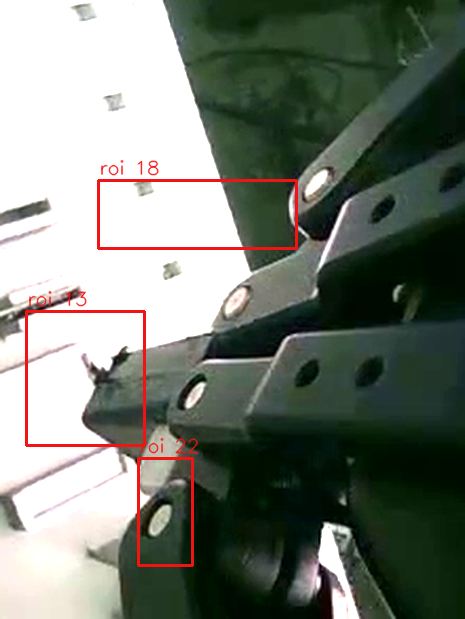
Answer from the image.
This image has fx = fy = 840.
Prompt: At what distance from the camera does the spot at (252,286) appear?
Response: About 0.13 metres

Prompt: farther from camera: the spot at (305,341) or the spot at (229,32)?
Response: The spot at (229,32)

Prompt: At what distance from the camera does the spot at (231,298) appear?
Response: About 0.13 metres

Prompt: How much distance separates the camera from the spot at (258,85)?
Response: About 1.49 metres

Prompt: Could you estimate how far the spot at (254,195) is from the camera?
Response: About 1.45 metres

